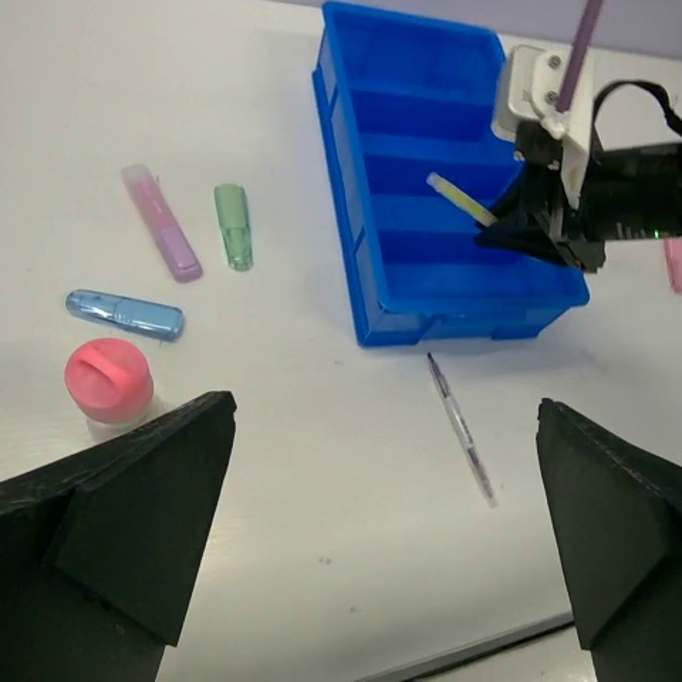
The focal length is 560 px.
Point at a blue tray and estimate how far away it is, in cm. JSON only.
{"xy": [399, 247], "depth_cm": 50.9}
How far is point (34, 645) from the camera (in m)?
0.074
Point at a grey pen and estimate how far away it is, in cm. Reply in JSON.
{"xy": [441, 382], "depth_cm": 50.4}
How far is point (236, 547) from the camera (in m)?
0.398
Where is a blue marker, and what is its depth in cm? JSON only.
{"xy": [157, 320], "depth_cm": 43.2}
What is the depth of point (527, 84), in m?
0.273
